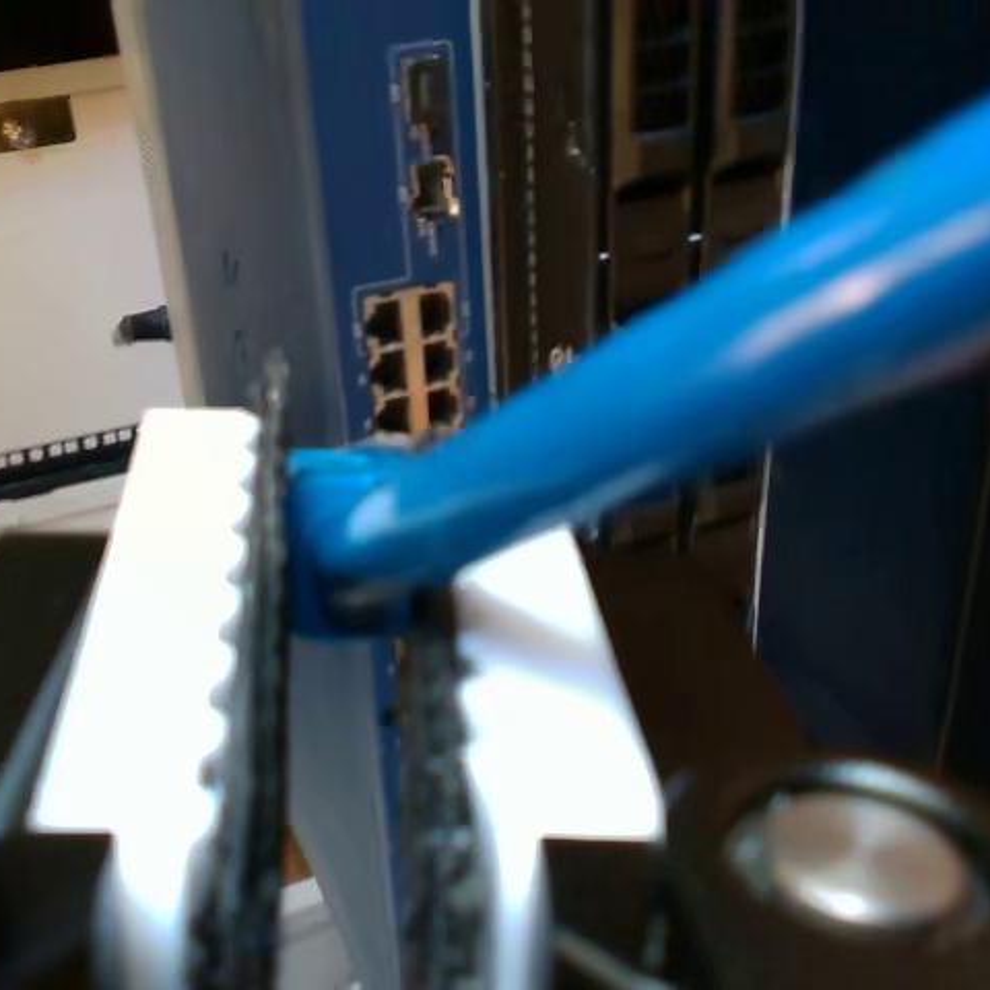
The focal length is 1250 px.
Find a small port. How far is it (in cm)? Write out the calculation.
Position in the image: (434, 176)
Edge pixels: (436, 157), (436, 219)
Size in pixels = 219 - 157 = 62 px
Actual size ~ 1.6 cm
Distance = focal length * actual size / size in pixels = 1250 * 1.6 / 62 = 32.3 cm
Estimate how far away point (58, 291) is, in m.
3.096
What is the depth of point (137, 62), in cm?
54.6
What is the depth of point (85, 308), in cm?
312.4
